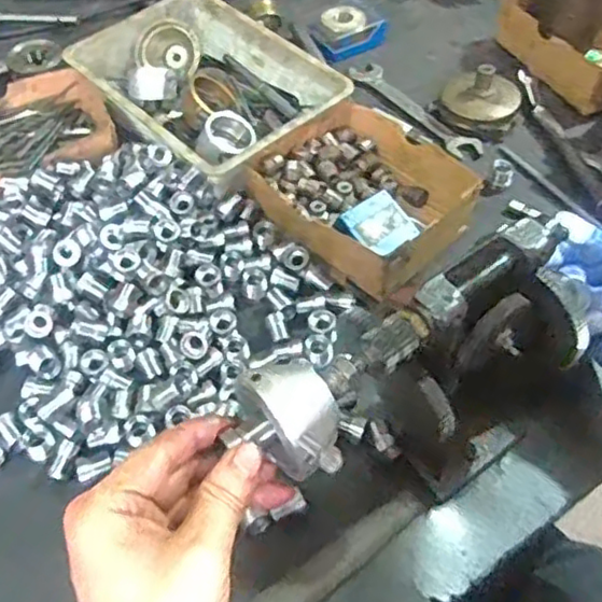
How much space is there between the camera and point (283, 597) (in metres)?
0.434

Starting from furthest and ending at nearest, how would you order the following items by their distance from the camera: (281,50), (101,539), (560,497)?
1. (281,50)
2. (560,497)
3. (101,539)

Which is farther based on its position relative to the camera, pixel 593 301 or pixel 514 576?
pixel 514 576

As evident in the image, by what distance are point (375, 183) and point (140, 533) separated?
42.4cm

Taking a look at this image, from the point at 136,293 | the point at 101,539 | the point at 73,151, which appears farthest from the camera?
the point at 73,151

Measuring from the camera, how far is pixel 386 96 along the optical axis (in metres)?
0.726

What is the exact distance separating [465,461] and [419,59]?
46.5 centimetres

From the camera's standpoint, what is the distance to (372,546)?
45.2cm

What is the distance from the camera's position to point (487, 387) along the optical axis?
0.512 m

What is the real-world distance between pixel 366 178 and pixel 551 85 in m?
0.257

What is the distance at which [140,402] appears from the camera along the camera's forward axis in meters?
0.491

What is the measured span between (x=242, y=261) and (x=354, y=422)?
0.548 feet

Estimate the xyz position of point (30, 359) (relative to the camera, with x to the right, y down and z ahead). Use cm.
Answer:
(-20.2, 4.3, 51.5)

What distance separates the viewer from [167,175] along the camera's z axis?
0.602 metres

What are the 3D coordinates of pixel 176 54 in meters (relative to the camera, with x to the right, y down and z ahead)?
(-0.135, -0.267, 0.728)

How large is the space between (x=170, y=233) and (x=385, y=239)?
0.175 m

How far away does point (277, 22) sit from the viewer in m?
0.775

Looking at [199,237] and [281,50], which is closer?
[199,237]

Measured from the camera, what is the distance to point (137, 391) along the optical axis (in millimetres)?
499

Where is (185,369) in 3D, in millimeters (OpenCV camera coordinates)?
(-84, 49, 507)

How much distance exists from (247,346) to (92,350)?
0.115 metres

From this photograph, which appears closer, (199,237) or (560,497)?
(560,497)

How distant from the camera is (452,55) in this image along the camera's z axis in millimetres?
773
